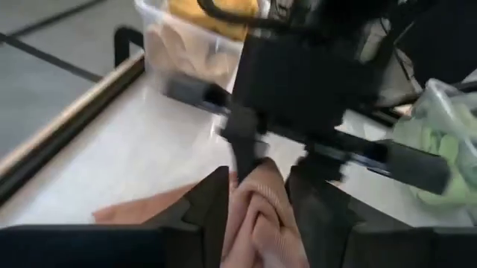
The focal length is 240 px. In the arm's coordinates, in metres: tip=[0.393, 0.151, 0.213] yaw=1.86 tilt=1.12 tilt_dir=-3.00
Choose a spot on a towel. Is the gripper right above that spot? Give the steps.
Towel: at (257, 195)
Spot straight below the gripper: below the picture
Offset right in the picture ≈ 0.013 m
Offset up in the picture ≈ 0.015 m
Picture right, in the arm's axes = (cos(yaw), sin(yaw)) = (cos(1.86), sin(1.86)) = (-0.285, 0.958)
Picture up, in the arm's axes = (-sin(yaw), cos(yaw)) = (-0.958, -0.285)
Move = offset right × picture right + offset up × picture up = 0.013 × (-0.285, 0.958) + 0.015 × (-0.958, -0.285) = (-0.018, 0.008) m
Goal = tip + move = (0.393, 0.151) + (-0.018, 0.008) = (0.375, 0.159) m
Length of the move = √((-0.018)² + 0.008²) = 0.01970 m
Lined up (within 0.02 m)? 0.01970 < 0.02, so yes
